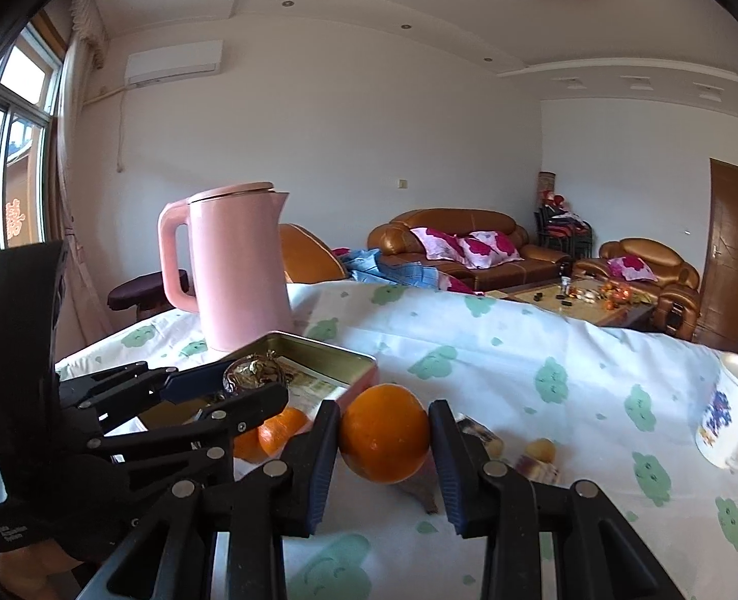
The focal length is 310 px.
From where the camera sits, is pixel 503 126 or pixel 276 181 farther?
pixel 503 126

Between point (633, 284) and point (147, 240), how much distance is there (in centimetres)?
422.2

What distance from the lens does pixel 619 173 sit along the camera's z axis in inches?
110.45

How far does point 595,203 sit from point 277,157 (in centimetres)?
383.9

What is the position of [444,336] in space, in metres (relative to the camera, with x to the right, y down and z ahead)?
(0.097, 0.046, 0.392)

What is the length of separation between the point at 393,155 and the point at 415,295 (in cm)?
272.2

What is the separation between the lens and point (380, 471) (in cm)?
9.8

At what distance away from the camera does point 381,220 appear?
2883 mm

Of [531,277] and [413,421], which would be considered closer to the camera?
[413,421]

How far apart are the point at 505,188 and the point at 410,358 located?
3869mm

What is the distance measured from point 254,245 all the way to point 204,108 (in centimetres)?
241.4

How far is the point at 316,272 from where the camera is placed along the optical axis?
4.348ft

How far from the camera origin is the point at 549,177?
3.747 meters

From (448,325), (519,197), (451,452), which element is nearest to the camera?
(451,452)

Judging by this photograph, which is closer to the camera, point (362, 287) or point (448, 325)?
point (448, 325)

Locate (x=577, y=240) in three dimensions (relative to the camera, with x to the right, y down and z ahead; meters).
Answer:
(2.566, -0.800, 3.214)

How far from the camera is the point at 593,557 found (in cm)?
3.4

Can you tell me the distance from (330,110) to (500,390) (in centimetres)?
277.8

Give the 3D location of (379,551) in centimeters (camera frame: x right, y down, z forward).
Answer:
(0.5, 15.4, 14.7)

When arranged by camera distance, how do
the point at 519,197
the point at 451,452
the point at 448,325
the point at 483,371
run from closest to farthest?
1. the point at 451,452
2. the point at 483,371
3. the point at 448,325
4. the point at 519,197

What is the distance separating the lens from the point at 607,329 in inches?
12.62

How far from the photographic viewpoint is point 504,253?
2776 mm

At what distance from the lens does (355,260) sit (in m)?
1.537
